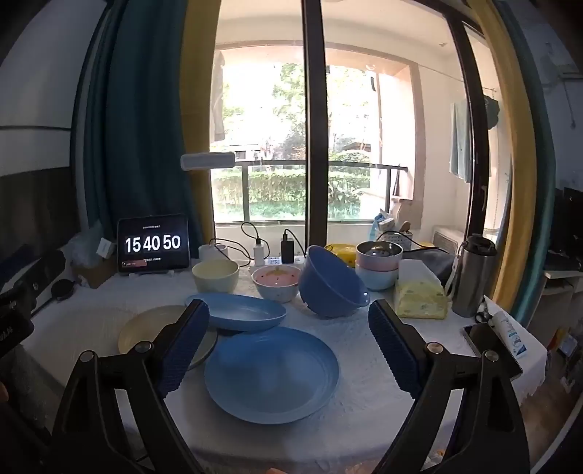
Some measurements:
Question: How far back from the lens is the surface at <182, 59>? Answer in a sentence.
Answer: The surface at <182, 59> has a depth from the camera of 18.2 in.

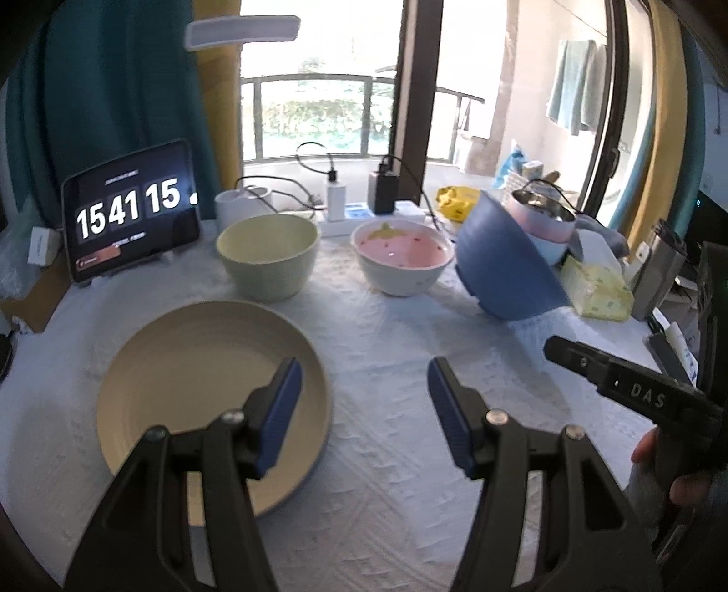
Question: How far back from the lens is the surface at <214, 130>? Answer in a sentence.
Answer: The surface at <214, 130> has a depth from the camera of 13.1 in.

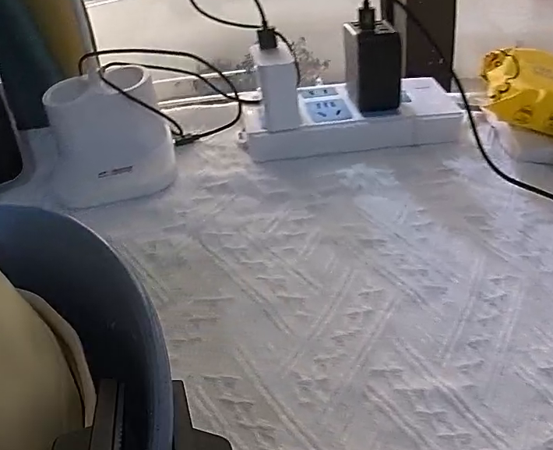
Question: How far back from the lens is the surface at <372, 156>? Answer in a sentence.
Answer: The surface at <372, 156> has a depth from the camera of 15.0 in.

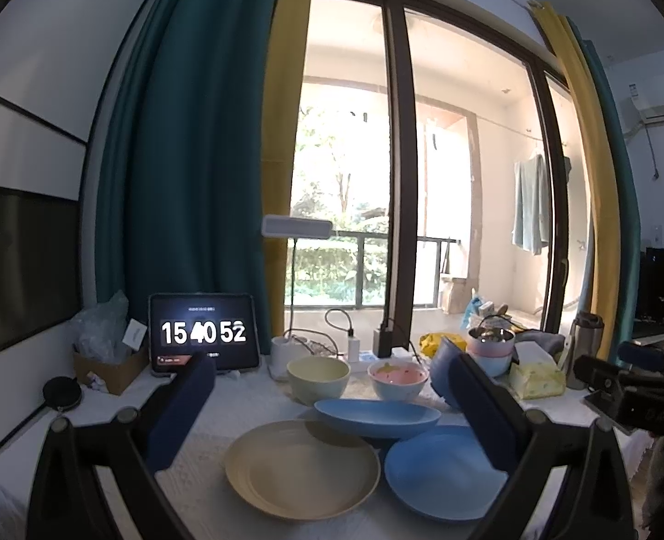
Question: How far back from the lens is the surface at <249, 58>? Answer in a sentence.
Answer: The surface at <249, 58> has a depth from the camera of 20.1 in.

